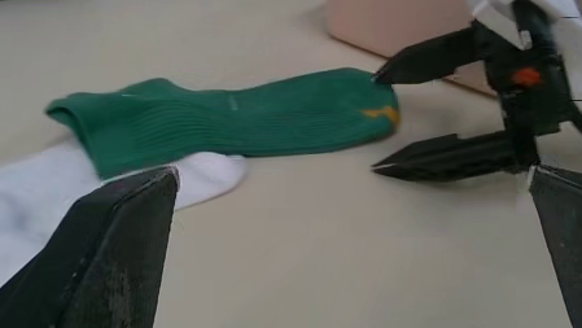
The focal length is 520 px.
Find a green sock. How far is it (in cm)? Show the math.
Pixel: (151, 123)
Opposite edges: (77, 135), (395, 97)
Apparent size = √((395 - 77)² + (135 - 97)²) = 320 px
Real size ≈ 19.2 cm
Distance = focal length · real size / apparent size = 520 · 19.2 / 320 = 31.2 cm
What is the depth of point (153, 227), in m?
0.088
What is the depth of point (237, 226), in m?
0.247
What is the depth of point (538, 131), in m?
0.250
